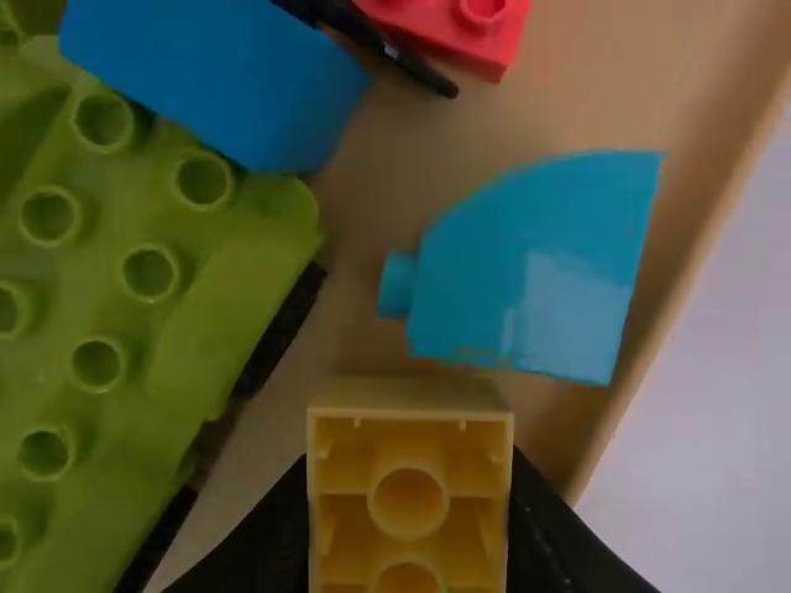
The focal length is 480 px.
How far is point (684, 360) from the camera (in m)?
0.10
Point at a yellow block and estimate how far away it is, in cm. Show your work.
Location: (410, 463)
Edge pixels: (308, 484), (509, 484)
Size in the image = 509 - 308 = 201 px
True size ≈ 3.1 cm
Depth = focal length * true size / size in the image = 480 * 3.1 / 201 = 7.4 cm
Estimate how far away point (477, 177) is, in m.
0.10
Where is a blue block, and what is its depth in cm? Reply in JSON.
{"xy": [223, 74], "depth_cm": 6.2}
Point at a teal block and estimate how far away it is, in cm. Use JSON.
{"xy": [532, 272], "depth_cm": 6.6}
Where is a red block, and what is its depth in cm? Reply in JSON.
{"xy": [456, 25], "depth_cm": 8.2}
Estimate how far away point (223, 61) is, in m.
0.06
